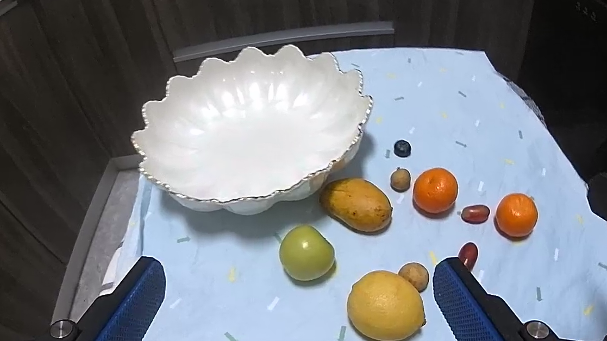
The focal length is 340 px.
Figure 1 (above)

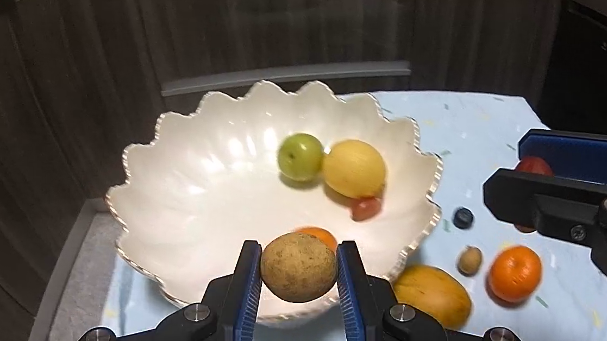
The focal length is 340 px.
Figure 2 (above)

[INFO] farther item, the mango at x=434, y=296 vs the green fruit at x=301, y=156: green fruit
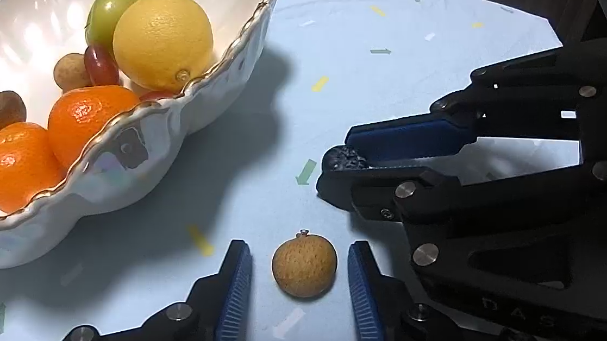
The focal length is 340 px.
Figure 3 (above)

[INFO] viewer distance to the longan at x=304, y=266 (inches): 4
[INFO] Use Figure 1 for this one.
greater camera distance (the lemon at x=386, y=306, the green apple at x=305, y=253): green apple
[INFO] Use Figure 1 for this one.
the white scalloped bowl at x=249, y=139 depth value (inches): 17
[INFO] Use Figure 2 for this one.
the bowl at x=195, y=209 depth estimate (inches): 12
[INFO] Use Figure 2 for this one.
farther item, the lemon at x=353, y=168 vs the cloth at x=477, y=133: cloth
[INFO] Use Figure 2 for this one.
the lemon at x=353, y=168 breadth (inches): 2
